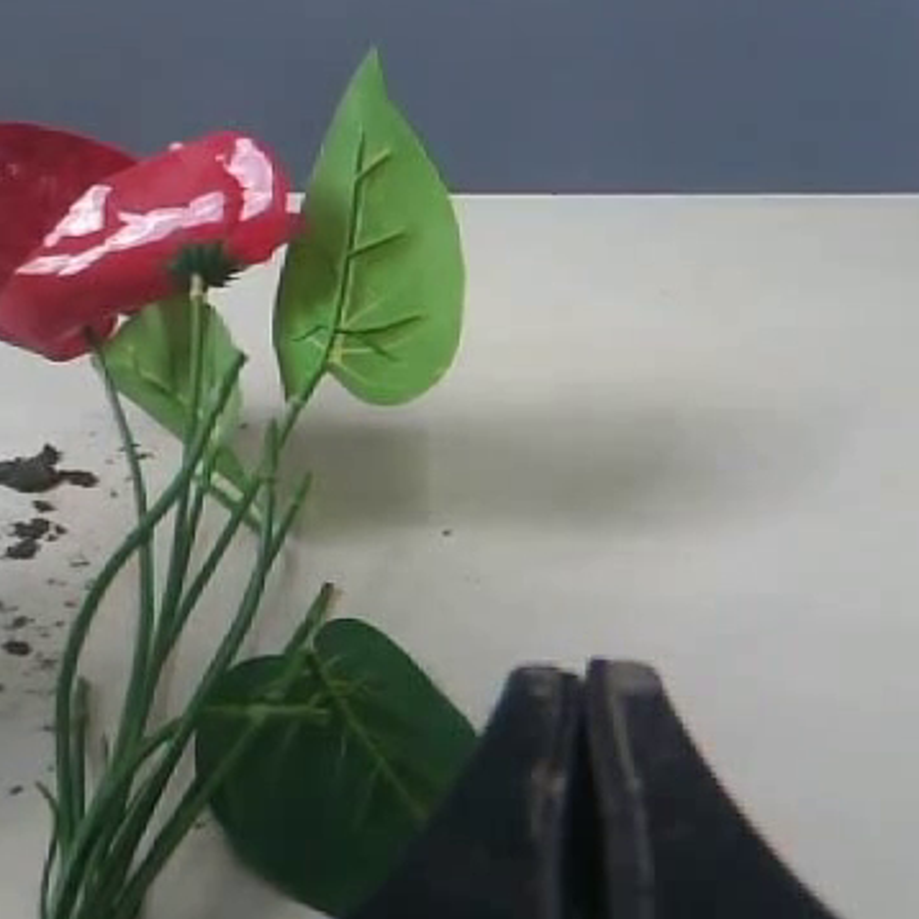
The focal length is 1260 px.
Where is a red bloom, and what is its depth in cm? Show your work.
Location: (42, 232)
Edges: (73, 354), (89, 139)
Size in pixels = √((89 - 73)² + (354 - 139)²) = 216 px
Real size ≈ 7.9 cm
Distance = focal length × real size / size in pixels = 1260 × 7.9 / 216 = 46.1 cm
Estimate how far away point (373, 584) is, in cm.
43.0
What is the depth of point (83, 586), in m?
0.423
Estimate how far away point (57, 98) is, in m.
0.919
